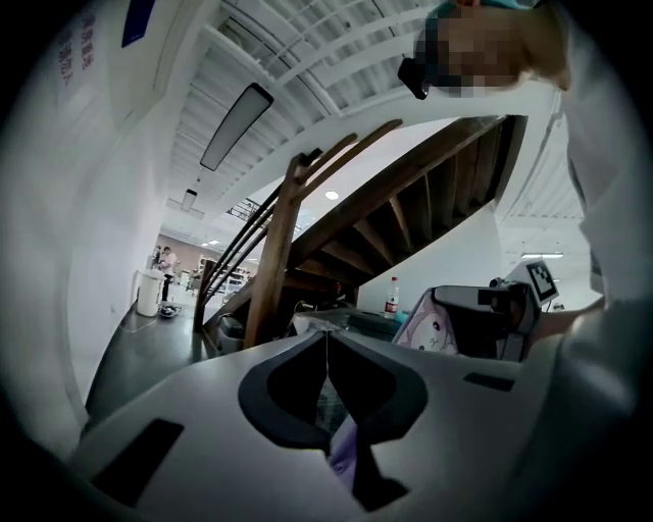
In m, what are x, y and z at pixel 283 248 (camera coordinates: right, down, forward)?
(-0.307, -0.066, 1.136)

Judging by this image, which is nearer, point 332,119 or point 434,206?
point 332,119

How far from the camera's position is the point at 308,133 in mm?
1219

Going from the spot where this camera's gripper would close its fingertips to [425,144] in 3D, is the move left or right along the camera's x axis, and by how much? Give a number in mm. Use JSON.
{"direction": "right", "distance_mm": 629}

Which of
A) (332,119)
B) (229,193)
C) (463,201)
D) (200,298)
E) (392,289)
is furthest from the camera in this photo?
(229,193)

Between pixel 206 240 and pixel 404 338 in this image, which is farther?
pixel 206 240

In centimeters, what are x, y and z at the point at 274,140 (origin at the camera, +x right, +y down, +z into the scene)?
(-52.5, -125.7, 138.2)

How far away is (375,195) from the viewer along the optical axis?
863 millimetres

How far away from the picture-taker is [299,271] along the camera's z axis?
50.78 inches

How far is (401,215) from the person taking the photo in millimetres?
1170

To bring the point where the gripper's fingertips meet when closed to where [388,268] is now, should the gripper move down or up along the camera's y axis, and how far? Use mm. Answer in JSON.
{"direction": "down", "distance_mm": 94}

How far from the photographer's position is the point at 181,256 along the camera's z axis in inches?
206.66

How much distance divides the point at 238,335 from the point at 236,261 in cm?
78.4

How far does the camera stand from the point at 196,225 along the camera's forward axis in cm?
419.5

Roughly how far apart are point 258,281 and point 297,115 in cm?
147.4

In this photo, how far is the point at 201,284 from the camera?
218.4 centimetres

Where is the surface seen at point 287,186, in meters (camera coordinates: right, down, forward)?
(-0.312, -0.605, 1.225)

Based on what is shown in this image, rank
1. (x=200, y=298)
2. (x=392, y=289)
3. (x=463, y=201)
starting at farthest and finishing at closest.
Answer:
(x=200, y=298), (x=463, y=201), (x=392, y=289)

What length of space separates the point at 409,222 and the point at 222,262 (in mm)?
2293

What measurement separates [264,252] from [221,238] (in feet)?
16.82

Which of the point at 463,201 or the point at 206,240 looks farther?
the point at 206,240

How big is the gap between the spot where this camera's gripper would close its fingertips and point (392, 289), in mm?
781

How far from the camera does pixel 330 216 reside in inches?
40.54

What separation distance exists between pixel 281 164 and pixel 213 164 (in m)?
0.77

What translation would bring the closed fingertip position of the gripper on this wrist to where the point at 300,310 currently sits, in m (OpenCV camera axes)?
(-0.244, 0.485, 1.381)

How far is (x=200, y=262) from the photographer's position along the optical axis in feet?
18.73

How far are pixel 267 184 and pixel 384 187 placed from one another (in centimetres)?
153.5
